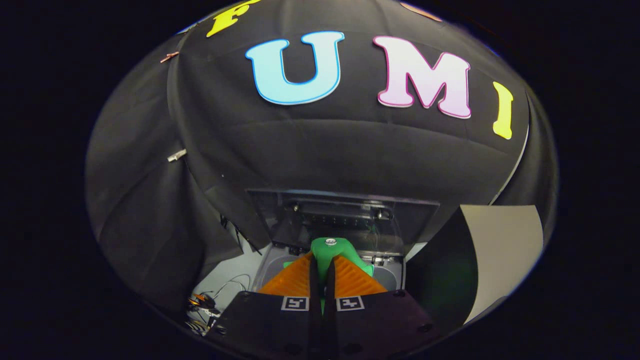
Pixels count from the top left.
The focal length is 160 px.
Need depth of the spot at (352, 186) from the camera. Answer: 0.654 m
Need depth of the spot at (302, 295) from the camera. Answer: 0.075 m
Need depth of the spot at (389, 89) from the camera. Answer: 0.373 m
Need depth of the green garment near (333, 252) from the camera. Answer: 0.137 m
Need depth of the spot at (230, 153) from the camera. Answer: 0.616 m
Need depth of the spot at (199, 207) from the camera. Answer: 0.761 m
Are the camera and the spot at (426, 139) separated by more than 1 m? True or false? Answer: false
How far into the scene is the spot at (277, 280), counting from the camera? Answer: 0.091 m
